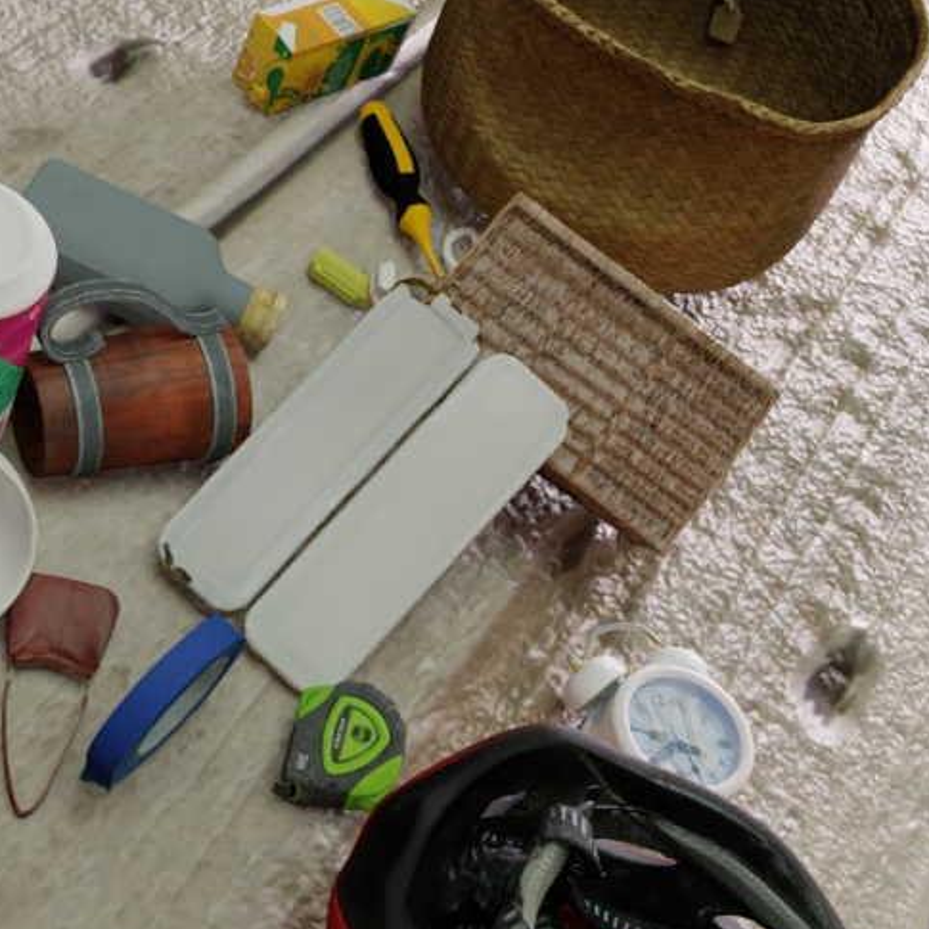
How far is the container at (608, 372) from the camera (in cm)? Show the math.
Edge pixels: (450, 272), (720, 485)
Actual size ≈ 19.7 cm
Apparent size = √((720 − 450)² + (485 − 272)²) = 344 px
Focal length ≈ 1760 px
Depth = focal length × actual size / apparent size = 1760 × 19.7 / 344 = 100.8 cm
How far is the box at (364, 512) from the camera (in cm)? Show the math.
Edge pixels: (515, 356), (248, 647)
Actual size ≈ 20.7 cm
Apparent size = √((515 − 248)² + (647 − 356)²) = 395 px
Depth = focal length × actual size / apparent size = 1760 × 20.7 / 395 = 92.2 cm
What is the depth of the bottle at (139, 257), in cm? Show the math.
Edge pixels: (24, 188), (285, 311)
Actual size ≈ 16.7 cm
Apparent size = √((285 − 24)² + (311 − 188)²) = 289 px
Depth = focal length × actual size / apparent size = 1760 × 16.7 / 289 = 101.7 cm
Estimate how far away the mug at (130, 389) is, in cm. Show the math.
Edge pixels: (12, 412), (252, 412)
Actual size ≈ 12.6 cm
Apparent size = 252 − 12 = 240 px
Depth = focal length × actual size / apparent size = 1760 × 12.6 / 240 = 92.4 cm
